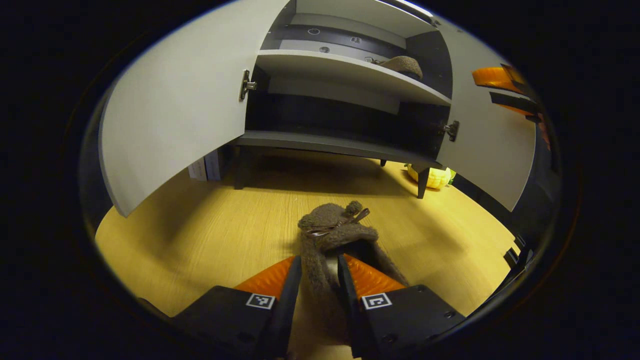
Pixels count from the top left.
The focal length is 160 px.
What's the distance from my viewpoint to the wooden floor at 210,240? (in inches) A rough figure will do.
About 7 in.
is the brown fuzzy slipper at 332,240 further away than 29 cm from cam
No.
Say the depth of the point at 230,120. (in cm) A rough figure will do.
About 19 cm.
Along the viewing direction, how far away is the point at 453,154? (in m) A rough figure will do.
About 0.27 m.
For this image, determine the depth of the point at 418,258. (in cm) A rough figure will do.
About 19 cm.
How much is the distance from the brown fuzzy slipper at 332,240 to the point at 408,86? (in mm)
About 390 mm.
